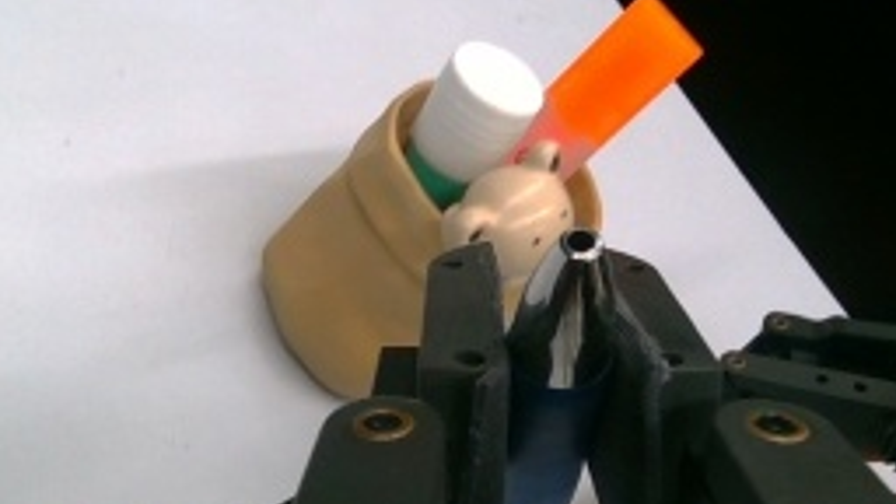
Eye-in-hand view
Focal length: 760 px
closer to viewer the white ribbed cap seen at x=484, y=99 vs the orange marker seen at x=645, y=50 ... The white ribbed cap
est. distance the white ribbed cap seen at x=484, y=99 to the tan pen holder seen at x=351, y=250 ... 6 cm
